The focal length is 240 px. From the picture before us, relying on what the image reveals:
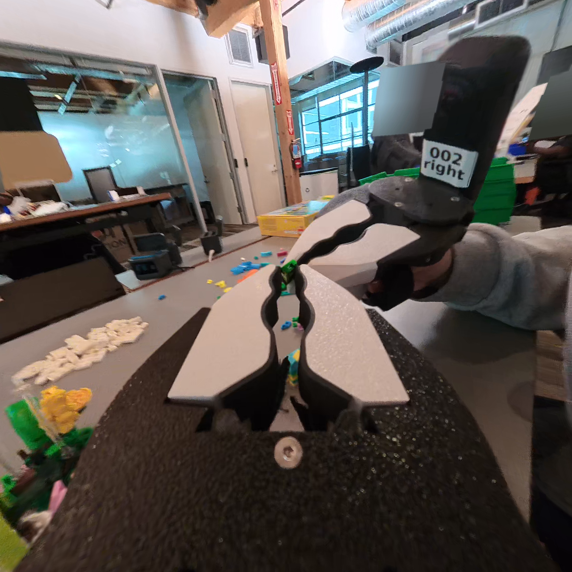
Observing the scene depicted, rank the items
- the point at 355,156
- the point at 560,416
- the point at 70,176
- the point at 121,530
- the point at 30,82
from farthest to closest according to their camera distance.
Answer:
the point at 30,82
the point at 355,156
the point at 70,176
the point at 560,416
the point at 121,530

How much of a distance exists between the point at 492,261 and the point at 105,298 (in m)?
0.671

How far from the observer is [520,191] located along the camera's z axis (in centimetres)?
212.2

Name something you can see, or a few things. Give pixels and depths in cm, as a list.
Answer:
- black fingerless glove (399, 287): 16.7 cm
- yellow cardboard box (287, 221): 68.0 cm
- grey sleeve (507, 272): 22.2 cm

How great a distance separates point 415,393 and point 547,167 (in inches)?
125.40

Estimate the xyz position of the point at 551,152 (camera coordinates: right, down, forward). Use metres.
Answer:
(2.180, -1.094, 1.970)

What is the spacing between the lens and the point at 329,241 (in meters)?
0.163

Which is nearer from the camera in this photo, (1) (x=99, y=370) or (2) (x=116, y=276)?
(1) (x=99, y=370)

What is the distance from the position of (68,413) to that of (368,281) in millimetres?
230

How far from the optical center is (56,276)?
19.42 inches

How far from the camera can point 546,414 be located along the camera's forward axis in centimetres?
24.1

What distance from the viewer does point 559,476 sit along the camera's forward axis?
0.215 meters

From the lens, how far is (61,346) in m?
0.339

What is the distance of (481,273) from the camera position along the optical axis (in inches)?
8.75

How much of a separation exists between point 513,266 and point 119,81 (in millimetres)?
4590

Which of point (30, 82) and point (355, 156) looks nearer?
point (355, 156)

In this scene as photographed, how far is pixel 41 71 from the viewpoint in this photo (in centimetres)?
265.8

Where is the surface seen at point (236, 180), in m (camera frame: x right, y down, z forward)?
(-0.932, -2.002, 4.562)
